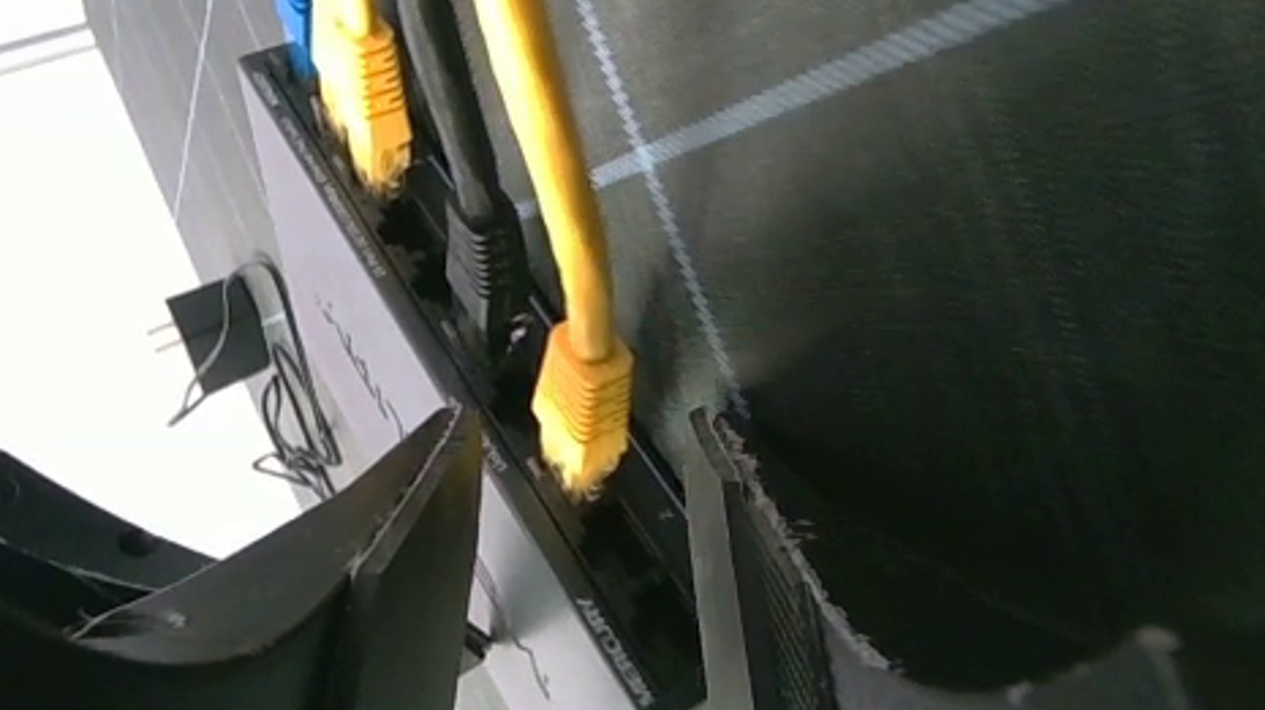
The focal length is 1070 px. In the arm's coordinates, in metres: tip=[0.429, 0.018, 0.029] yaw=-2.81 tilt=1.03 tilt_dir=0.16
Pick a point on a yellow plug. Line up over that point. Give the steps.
Yellow plug: pixel (583, 395)
Going straight down, the gripper lands at: (582, 429)
Error right in the picture ~ 0.001 m
Error up in the picture ~ 0.009 m
Picture right, in the arm's axes = (cos(yaw), sin(yaw)) = (cos(-2.81), sin(-2.81)) = (-0.946, -0.326)
Picture up, in the arm's axes = (-sin(yaw), cos(yaw)) = (0.326, -0.946)
Move = error right * picture right + error up * picture up = 0.001 * (-0.946, -0.326) + 0.009 * (0.326, -0.946) = (0.002, -0.009) m
Target = tip + move = (0.429, 0.018) + (0.002, -0.009) = (0.431, 0.009) m
Distance to move = sqrt(0.002**2 + (-0.009)**2) = 0.009 m
Lined up before the move (within 0.02 m)? 0.009 < 0.02, so yes
